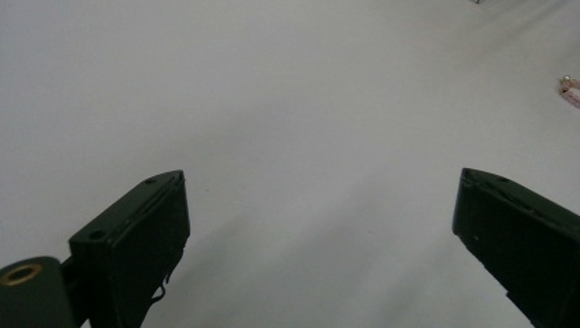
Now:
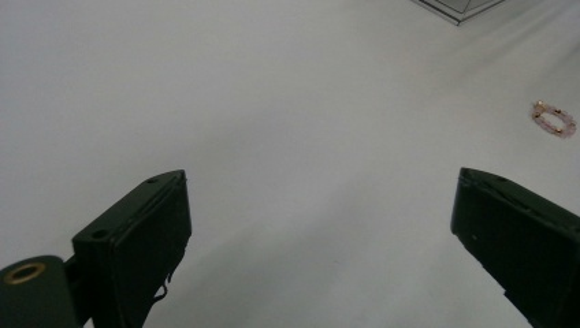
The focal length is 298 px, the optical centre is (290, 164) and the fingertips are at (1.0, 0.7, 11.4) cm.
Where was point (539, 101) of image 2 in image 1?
[566, 76]
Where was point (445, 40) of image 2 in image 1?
[464, 18]
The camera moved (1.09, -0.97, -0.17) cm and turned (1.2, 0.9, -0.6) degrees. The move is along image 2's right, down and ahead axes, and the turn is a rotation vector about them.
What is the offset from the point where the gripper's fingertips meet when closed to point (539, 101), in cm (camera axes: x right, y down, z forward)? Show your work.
Same point in image 1: (566, 76)
Lens distortion: small
Corrected for the turn = (566, 76) rotated by (-1.2, -0.9, 0.6) degrees = (557, 87)
Shift in x = 557 - 539 = 18 px
Pixels from centre = 557 - 290 = 267 px
Depth = (focal length * move right - pixels from centre * move ahead) / shift = (298 * 1.09 - 267 * (-0.17)) / 18 = (324.82 - (-45.39)) / 18 = 370.21 / 18 = 20.6 cm
Right of the camera: about 17.4 cm
Down from the camera: about -4.4 cm
Offset = (right, down, depth) - fingertips = (17.4, -4.4, 20.6) - (1.0, 0.7, 11.4) = (16.4, -5.1, 9.2) cm
Between the fingers? no
